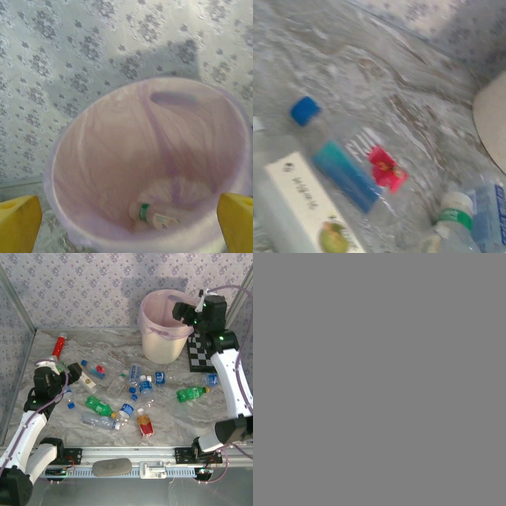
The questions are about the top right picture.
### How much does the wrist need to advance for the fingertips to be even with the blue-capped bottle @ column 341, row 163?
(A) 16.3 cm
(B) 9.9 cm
A

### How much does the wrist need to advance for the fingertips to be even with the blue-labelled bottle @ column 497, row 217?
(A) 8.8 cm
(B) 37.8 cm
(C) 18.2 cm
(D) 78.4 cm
C

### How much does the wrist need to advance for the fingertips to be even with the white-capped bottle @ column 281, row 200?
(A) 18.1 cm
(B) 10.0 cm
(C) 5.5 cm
B

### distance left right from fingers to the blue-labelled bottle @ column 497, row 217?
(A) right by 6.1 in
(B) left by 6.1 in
A

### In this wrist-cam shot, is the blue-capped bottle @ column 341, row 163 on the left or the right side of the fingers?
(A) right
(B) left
B

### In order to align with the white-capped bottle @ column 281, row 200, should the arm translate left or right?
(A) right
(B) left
B

